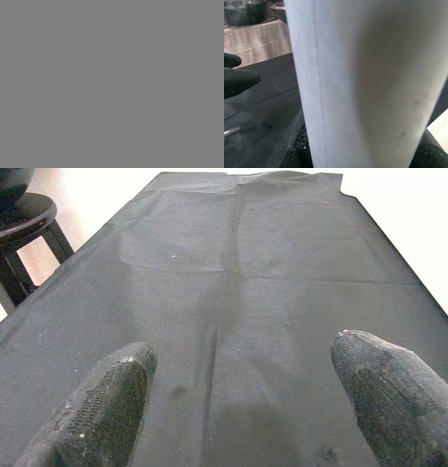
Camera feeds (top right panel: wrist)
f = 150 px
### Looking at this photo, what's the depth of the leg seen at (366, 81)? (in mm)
47

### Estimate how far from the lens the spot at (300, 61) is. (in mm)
55

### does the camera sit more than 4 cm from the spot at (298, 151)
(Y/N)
Y.

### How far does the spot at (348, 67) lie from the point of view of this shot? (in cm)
4.7

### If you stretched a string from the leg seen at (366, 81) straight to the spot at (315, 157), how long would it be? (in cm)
4.0

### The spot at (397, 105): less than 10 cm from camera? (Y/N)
Y.

